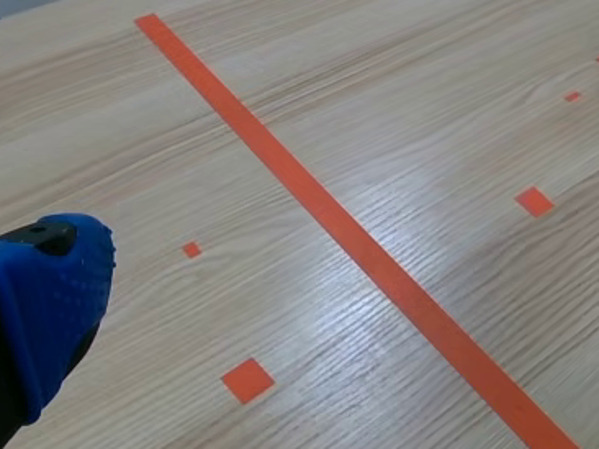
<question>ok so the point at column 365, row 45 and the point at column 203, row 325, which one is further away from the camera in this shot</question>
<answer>point at column 365, row 45</answer>
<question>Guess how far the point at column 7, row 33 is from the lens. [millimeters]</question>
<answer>515</answer>
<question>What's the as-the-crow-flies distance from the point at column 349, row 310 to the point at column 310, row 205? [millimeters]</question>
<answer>79</answer>
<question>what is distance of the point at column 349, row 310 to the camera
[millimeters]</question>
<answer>355</answer>
